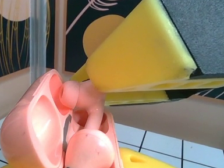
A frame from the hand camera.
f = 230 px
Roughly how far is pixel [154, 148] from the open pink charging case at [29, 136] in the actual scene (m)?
0.586 m.
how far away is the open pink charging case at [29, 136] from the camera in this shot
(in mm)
56 mm.
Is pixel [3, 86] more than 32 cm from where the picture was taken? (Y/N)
Y.
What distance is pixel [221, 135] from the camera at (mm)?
704 mm.
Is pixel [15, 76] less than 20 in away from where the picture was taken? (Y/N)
N.
